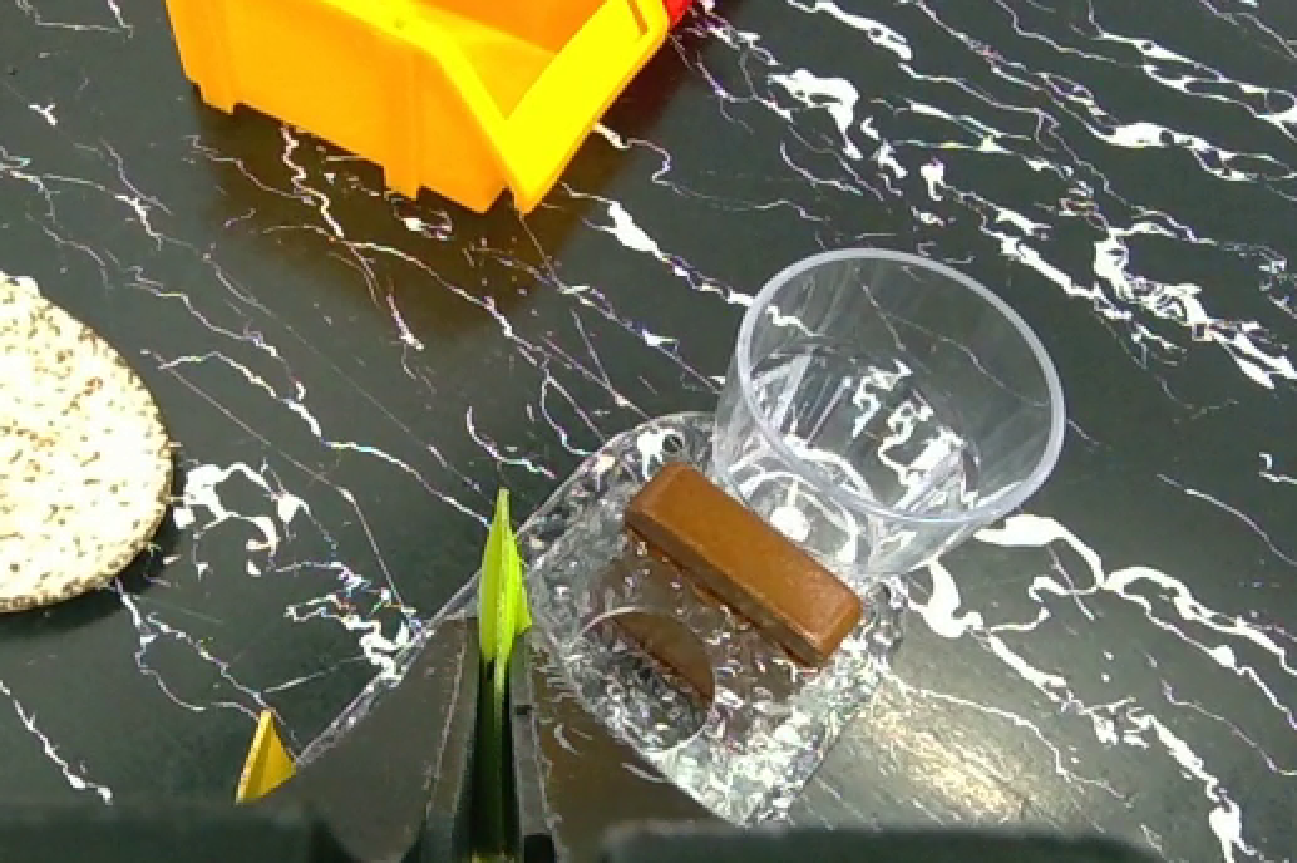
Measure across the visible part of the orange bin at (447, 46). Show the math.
Actual size ≈ 18.6 cm
Edge pixels: (181, 62), (645, 62)
Apparent size = 645 - 181 = 464 px
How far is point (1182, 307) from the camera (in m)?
0.384
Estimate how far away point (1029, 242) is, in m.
0.395
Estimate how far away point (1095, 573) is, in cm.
32.8
